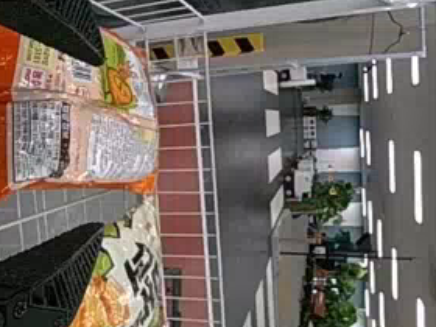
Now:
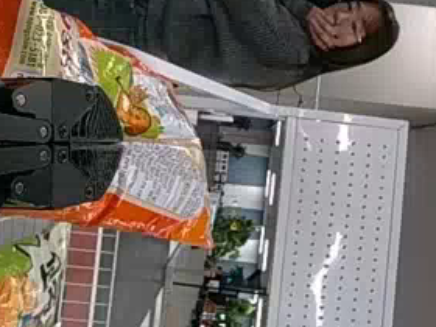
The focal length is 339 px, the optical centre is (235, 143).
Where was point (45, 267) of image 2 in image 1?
[132, 263]
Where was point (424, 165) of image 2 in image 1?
out of view
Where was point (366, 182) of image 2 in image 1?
out of view
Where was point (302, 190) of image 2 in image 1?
out of view
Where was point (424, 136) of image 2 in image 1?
out of view
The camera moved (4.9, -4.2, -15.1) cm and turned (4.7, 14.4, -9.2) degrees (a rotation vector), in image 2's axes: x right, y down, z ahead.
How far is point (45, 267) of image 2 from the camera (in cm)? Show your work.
In image 1: (132, 263)
Lens distortion: small
Without the rotation = (132, 263) rotated by (-4.7, -14.4, 9.2) degrees = (-1, 285)
Disparity in x = -1 − 45 = -46 px
Pixels from centre = -1 − 235 = -236 px
Depth = (focal length × move right − pixels from centre × move ahead) ÷ disparity = (339 × 4.9 − (-236) × (-15.1)) ÷ (-46) = (1661.1 − 3563.6) ÷ (-46) = -1902.5 ÷ (-46) = 41.4 cm
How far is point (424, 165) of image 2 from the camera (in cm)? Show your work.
In image 1: out of view, so can't triangulate
Estimated depth ≈ 272.3 cm
